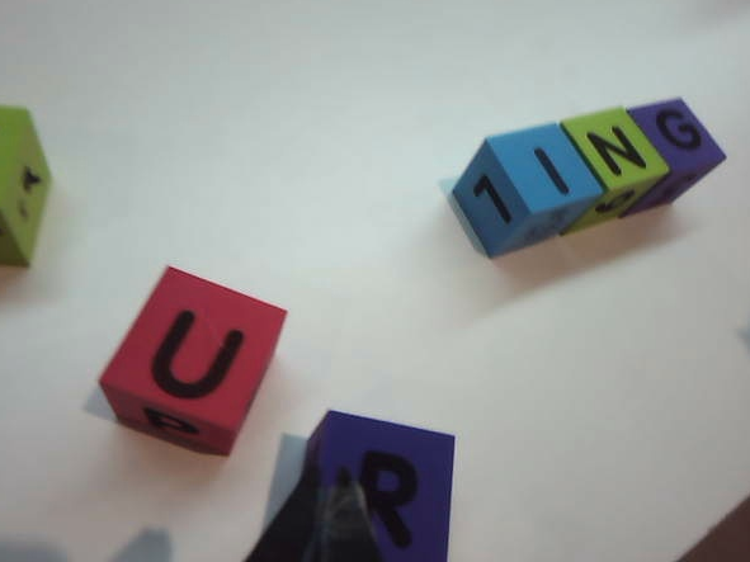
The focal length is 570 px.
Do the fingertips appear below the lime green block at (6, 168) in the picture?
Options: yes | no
yes
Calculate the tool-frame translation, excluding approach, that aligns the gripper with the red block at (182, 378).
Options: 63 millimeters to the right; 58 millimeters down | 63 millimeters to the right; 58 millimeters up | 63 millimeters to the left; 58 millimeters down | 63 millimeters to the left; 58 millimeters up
63 millimeters to the left; 58 millimeters down
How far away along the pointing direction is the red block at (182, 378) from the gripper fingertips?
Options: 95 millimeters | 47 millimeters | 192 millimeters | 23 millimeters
95 millimeters
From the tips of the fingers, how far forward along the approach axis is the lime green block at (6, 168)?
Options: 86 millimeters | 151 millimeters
151 millimeters
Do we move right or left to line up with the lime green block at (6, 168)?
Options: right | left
left
